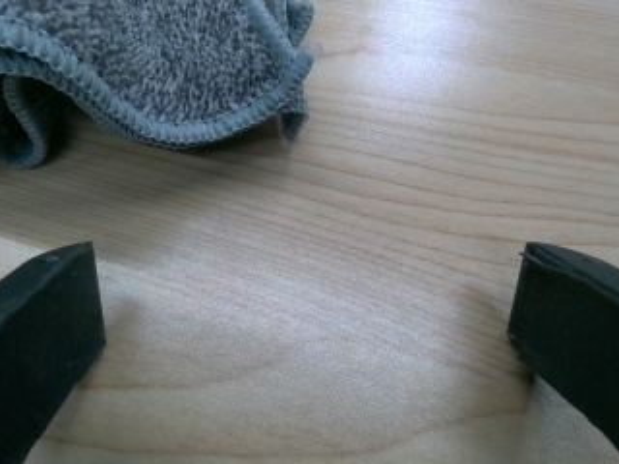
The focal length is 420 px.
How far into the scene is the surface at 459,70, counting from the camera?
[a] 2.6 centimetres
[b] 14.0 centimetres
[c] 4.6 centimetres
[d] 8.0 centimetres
b
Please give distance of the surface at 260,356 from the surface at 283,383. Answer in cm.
0.8 centimetres
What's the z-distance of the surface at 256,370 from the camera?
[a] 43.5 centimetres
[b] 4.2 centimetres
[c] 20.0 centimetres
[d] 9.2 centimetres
d
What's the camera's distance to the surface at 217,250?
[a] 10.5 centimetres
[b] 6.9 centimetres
a
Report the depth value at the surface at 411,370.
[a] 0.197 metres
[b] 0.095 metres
b
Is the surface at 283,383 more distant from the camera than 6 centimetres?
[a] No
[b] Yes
b
